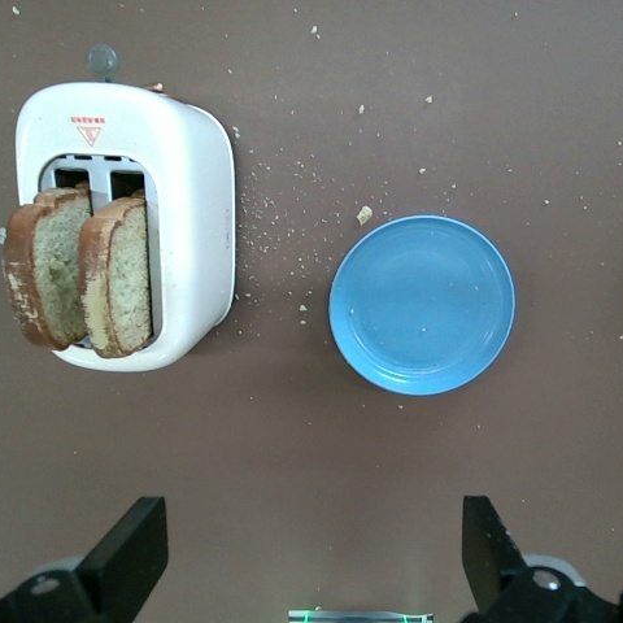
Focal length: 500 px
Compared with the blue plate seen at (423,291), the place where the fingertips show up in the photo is lower.
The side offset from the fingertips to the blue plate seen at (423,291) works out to 9.2 cm to the right.
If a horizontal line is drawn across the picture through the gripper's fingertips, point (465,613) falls below it.
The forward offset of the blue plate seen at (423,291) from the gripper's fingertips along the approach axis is 39.0 cm.
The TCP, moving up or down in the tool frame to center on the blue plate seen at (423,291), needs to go 5.6 cm up.
